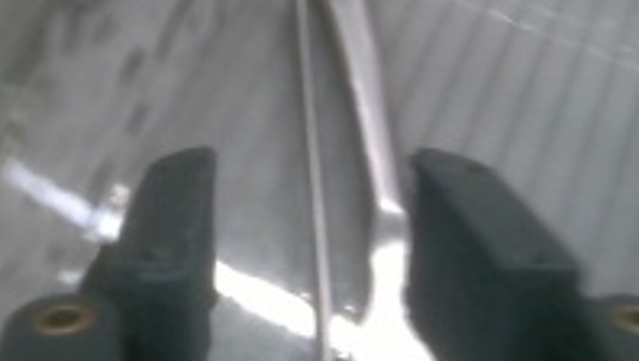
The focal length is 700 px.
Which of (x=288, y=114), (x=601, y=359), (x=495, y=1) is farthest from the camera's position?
(x=495, y=1)

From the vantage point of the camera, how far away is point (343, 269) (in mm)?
184

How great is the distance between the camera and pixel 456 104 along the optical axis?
20.7cm

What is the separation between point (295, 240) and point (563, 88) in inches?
3.61

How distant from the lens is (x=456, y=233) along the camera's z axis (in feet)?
0.280

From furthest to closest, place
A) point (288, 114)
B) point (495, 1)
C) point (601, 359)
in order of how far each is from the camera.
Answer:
point (495, 1) > point (288, 114) > point (601, 359)

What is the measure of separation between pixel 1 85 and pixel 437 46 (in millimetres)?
126

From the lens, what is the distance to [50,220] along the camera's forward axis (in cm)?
18.1

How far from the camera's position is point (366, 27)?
0.681 ft

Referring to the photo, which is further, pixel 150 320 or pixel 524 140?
pixel 524 140

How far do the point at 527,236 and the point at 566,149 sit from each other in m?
0.133

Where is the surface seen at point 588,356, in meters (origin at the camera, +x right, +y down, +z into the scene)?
(0.025, 0.017, 0.069)

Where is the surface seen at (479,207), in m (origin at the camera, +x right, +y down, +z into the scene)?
(0.019, 0.003, 0.086)

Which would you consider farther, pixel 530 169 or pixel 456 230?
pixel 530 169

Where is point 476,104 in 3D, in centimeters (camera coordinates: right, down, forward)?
(4.5, -2.2, 20.7)

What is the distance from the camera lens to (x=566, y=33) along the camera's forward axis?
0.718 feet

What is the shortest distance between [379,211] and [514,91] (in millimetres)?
59

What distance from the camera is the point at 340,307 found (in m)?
0.180

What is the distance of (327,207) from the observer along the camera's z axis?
0.190 m

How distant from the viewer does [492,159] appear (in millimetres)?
201

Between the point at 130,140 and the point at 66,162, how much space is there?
0.019 m
